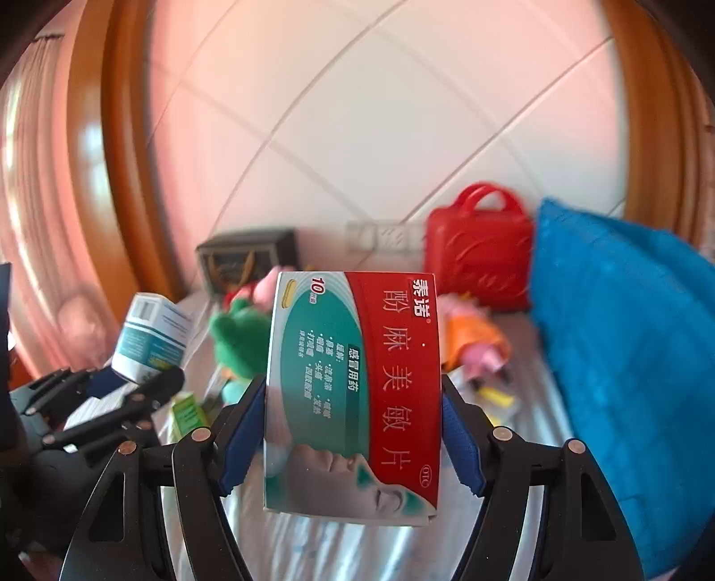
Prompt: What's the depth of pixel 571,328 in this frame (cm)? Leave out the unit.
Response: 28.4

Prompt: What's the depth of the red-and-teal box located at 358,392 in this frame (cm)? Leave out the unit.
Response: 10.1

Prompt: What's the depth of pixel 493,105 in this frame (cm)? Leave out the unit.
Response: 46.5

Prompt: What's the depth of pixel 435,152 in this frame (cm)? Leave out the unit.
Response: 56.0

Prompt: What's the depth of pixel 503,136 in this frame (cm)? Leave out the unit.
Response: 50.0

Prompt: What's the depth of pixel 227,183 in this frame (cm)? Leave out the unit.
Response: 67.1

